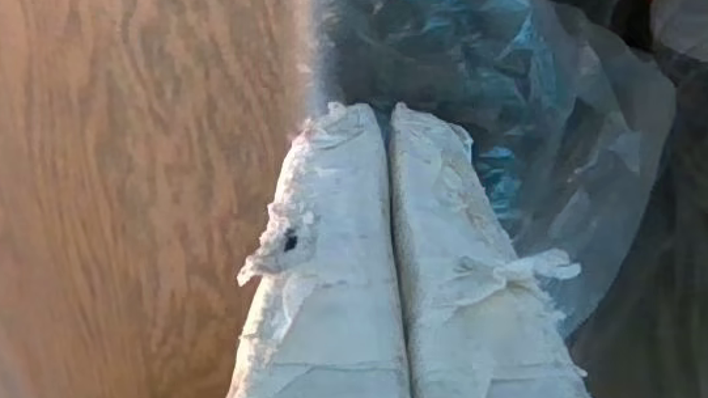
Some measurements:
Estimate depth: the spot at x=144, y=75.
Answer:
0.562 metres.
Give the depth of the spot at x=185, y=70 relative to the camera.
Answer:
0.546 metres.
So how far away from us is the spot at x=73, y=127 in this picture?
Answer:
0.610 metres.
Is the spot at x=227, y=148 at less than 0.29 metres from the camera?
Answer:
No.
Need the farther of the spot at x=90, y=381 and the spot at x=244, y=126 from the camera.
Answer:
The spot at x=90, y=381.
From the spot at x=144, y=75, how far is the spot at x=227, y=148?
Answer:
0.075 metres.
